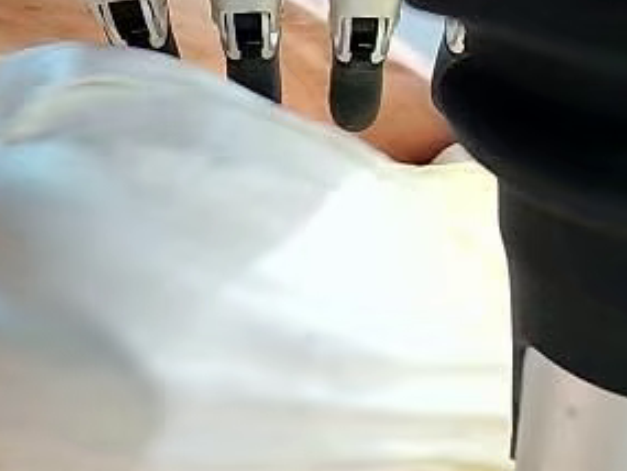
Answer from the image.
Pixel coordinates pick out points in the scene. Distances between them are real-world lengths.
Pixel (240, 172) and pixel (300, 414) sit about 2 inches from each other.
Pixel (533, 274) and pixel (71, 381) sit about 3 inches from each other.
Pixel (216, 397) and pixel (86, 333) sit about 1 inch from each other.
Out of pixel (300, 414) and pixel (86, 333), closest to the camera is pixel (86, 333).
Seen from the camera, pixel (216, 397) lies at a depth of 5 inches.
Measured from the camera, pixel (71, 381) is 5 inches away.
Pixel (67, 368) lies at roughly 5 inches from the camera.
